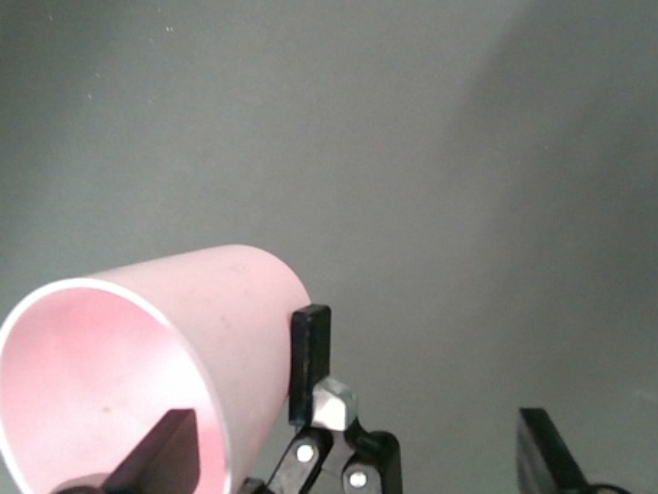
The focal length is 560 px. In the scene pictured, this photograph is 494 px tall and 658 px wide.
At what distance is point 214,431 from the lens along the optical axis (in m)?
0.20

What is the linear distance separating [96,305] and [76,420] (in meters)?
0.04

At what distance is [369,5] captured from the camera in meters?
0.46

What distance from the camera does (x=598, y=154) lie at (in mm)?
476

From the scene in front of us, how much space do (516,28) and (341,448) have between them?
38.8cm

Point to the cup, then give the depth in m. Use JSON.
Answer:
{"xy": [148, 389], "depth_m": 0.211}

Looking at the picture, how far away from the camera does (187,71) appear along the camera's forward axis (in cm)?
50.1

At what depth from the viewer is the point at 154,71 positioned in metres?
0.51

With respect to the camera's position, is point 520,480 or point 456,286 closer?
point 520,480

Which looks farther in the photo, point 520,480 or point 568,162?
point 568,162

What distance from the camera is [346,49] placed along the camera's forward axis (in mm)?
474

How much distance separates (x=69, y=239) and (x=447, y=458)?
467 mm

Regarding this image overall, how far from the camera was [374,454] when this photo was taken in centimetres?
19.6

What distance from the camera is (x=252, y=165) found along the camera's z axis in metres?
0.53

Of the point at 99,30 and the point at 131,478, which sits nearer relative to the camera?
the point at 131,478

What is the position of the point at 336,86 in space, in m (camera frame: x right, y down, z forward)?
(0.008, -0.141, 0.488)

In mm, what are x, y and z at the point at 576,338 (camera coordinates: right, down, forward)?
(253, 93, 547)

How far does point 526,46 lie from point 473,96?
60 mm
